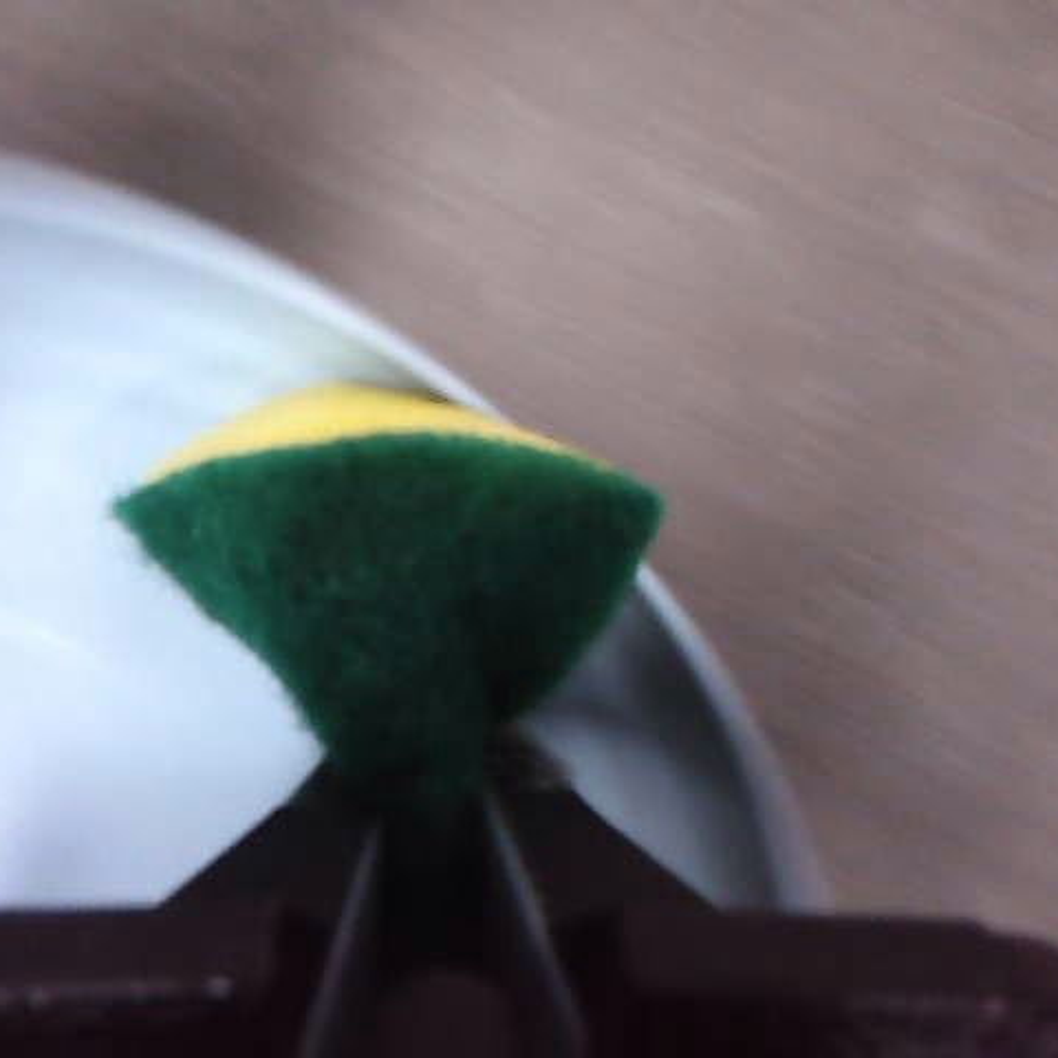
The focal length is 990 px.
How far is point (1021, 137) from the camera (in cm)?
34.7
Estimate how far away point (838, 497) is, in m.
0.298
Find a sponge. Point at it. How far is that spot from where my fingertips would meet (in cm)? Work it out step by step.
Where the fingertips would meet: at (428, 717), depth ≈ 13.4 cm
Sponge: at (415, 556), depth ≈ 10.1 cm
Forward = object depth − fingertip depth = 10.1 − 13.4 = -3.3 cm
Right of the fingertips ≈ -0.1 cm
Down from the fingertips ≈ -2.3 cm
Total distance = √(forward² + right² + down²) = √((-3.3)² + (-0.1)² + (-2.3)²) = 4.0 cm
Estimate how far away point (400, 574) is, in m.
0.101
